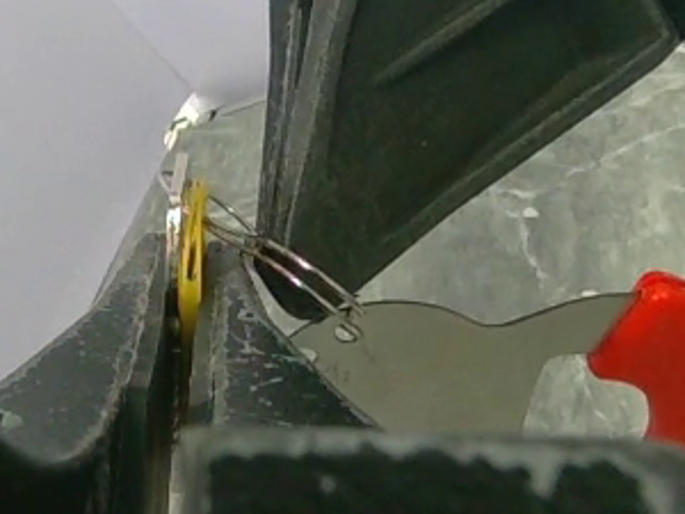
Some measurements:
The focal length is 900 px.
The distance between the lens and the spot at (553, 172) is 22.0 inches.
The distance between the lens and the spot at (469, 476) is 1.4 inches.
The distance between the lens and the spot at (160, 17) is 32.9 inches.
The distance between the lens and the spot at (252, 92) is 35.2 inches.
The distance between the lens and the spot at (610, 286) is 19.3 inches.
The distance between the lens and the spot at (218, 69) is 34.6 inches.
